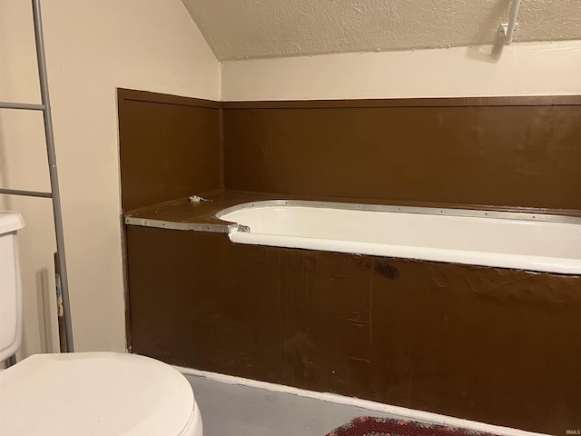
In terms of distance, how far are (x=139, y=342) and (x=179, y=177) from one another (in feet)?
2.54

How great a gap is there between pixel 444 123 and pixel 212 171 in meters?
1.21

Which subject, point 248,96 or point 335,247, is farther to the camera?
point 248,96

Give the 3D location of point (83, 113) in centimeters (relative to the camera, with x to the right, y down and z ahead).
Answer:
(-72, -36, 158)

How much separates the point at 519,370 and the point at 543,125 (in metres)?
1.15

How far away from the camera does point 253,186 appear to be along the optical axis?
253 cm

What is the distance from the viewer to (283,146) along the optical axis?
95.7 inches

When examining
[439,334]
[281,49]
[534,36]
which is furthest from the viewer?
[281,49]

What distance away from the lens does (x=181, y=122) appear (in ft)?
7.07

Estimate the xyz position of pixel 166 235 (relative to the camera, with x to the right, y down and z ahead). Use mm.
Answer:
(-474, 68, 1749)

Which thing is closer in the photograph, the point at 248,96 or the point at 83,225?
the point at 83,225

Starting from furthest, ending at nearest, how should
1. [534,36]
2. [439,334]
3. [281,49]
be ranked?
[281,49], [534,36], [439,334]

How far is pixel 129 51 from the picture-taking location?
1776mm

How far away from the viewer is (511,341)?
1398mm

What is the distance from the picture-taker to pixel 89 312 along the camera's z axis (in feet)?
5.49

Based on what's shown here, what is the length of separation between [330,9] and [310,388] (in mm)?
1593

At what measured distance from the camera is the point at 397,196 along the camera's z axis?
2.28 m

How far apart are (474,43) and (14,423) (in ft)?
7.07

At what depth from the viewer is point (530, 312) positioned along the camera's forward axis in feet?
4.47

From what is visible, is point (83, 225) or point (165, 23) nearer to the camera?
point (83, 225)

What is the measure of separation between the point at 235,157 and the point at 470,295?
1.53 metres

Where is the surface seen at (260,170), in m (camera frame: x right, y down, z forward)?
(-0.17, -0.26, 2.50)

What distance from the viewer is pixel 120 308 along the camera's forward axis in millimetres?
1824
